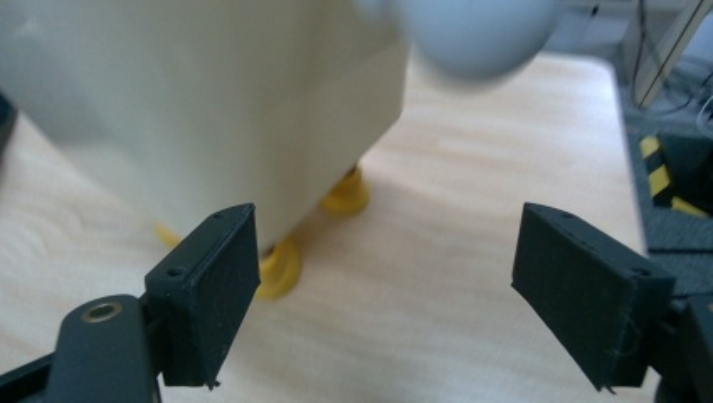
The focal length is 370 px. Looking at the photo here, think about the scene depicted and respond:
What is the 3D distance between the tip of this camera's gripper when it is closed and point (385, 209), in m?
0.138

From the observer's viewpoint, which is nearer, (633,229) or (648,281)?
(648,281)

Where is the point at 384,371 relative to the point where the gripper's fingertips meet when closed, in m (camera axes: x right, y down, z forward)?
(0.005, 0.077, 0.065)

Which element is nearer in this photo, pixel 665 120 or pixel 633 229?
pixel 633 229

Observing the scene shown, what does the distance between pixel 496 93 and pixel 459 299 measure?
0.223 metres

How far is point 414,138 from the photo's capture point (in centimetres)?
30.3

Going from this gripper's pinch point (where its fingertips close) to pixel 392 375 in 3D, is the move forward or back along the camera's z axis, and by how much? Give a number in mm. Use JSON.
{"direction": "forward", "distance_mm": 64}

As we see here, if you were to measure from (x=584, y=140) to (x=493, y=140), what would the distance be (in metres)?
0.070

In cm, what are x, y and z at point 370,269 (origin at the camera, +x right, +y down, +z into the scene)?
(0.9, 4.1, 21.8)

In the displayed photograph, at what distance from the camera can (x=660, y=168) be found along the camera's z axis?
1098mm

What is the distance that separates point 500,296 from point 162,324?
182mm

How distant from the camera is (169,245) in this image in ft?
0.789

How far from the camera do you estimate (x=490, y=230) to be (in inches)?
9.12

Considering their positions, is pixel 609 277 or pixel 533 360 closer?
pixel 609 277

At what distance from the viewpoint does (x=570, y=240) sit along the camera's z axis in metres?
0.078

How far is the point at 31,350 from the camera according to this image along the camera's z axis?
19.6 cm

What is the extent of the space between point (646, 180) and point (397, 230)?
119.6 cm

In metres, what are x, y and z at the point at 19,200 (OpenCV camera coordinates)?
(-0.260, 0.000, 0.281)

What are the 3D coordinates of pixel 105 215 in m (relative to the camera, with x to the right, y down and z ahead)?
(-0.181, 0.011, 0.263)

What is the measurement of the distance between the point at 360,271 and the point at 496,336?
81 mm

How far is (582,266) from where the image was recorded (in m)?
0.074

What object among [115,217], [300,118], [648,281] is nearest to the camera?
[648,281]

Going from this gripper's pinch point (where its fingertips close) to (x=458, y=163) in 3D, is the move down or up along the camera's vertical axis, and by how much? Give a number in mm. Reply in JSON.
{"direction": "up", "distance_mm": 35}

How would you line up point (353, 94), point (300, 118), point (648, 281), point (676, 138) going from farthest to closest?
point (676, 138) → point (353, 94) → point (300, 118) → point (648, 281)

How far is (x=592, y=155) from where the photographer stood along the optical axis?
275 mm

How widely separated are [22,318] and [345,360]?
0.190 meters

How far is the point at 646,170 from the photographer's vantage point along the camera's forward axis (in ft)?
3.632
